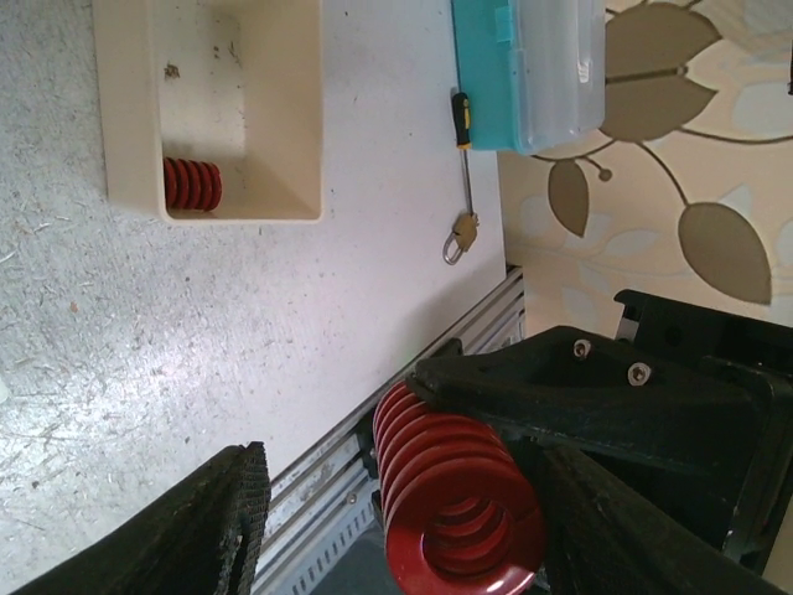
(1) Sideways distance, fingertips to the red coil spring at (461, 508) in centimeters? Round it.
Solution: right by 1
